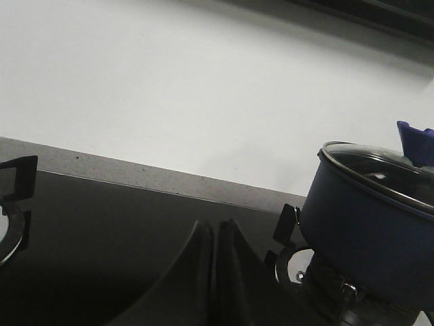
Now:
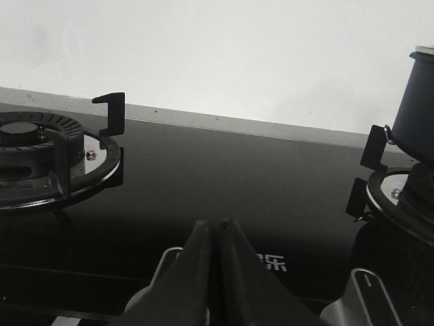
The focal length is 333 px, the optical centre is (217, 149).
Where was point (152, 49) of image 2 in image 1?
[79, 95]
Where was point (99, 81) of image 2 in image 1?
[14, 121]
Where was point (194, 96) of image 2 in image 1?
[121, 144]
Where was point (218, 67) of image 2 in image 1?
[148, 119]
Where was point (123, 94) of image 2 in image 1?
[35, 157]
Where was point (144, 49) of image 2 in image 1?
[70, 94]
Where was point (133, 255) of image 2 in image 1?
out of view
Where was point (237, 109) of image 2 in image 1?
[164, 160]
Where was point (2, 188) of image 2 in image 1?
out of view
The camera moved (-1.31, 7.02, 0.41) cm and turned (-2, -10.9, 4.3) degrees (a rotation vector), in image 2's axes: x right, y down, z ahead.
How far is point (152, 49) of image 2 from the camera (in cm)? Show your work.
Match in image 1: (79, 95)
Lens distortion: small
Without the rotation = (79, 95) rotated by (2, 10.9, -4.3) degrees = (144, 94)
Disparity in y = 94 - 49 = 45 px
Pixels from centre = 94 - 149 = -55 px
Depth = (focal length × move down - pixels from centre × move ahead) / disparity = (333 × 7.02 - (-55) × 0.41) / 45 = (2337.66 - (-22.55)) / 45 = 2360.21 / 45 = 52.4 cm
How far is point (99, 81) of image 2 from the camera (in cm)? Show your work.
Match in image 1: (14, 121)
Lens distortion: small
Without the rotation = (14, 121) rotated by (2, 10.9, -4.3) degrees = (91, 124)
Disparity in y = 124 - 81 = 43 px
Pixels from centre = 124 - 149 = -25 px
Depth = (focal length × move down - pixels from centre × move ahead) / disparity = (333 × 7.02 - (-25) × 0.41) / 43 = (2337.66 - (-10.25)) / 43 = 2347.91 / 43 = 54.6 cm
